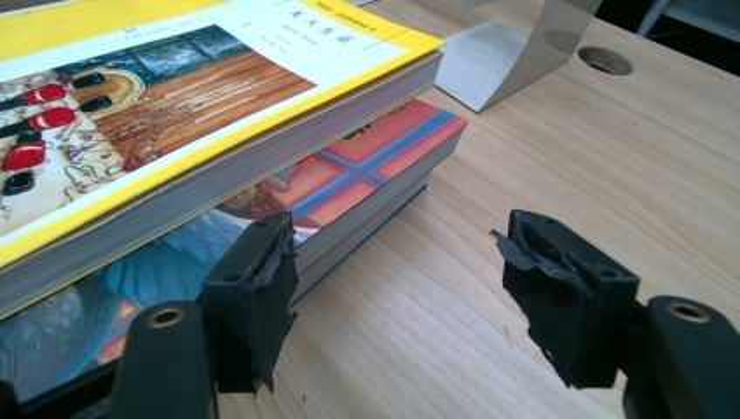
1. The blue book at (349,187) — depth? Tell me briefly.
Maybe 14.1 cm.
2. Of the surface at (143,227) and the surface at (596,185), which sits deeper in the scene? Tell me briefly.
Probably the surface at (596,185).
3. How far is the surface at (547,198) from me, looking through this camera? Tell me briefly.
Roughly 22.4 cm.
4. please estimate depth for the surface at (398,180)
Tell me briefly.
The camera is 15.2 cm from the surface at (398,180).
5. distance camera the surface at (547,212)
Tell me briefly.
21.6 cm from the camera.
6. Which is the closer of the two, the surface at (660,355) or the surface at (274,163)? Tell me briefly.
Looks like the surface at (660,355).
